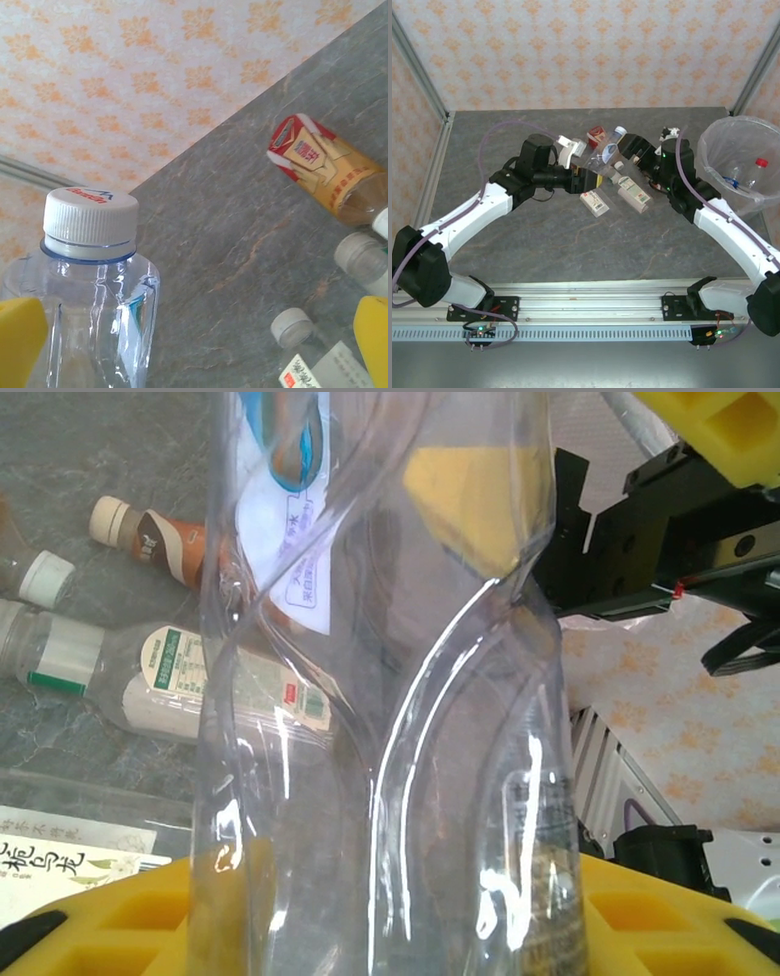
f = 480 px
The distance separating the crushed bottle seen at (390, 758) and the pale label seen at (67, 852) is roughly 0.23 m.
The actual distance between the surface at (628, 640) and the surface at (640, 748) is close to 0.17 m.
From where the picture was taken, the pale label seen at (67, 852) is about 0.21 m away.
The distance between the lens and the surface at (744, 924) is 0.06 m.
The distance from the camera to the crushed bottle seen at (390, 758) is 0.05 m.
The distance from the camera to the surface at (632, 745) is 0.71 m.
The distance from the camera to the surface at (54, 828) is 0.25 m.
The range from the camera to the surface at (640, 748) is 0.71 m.
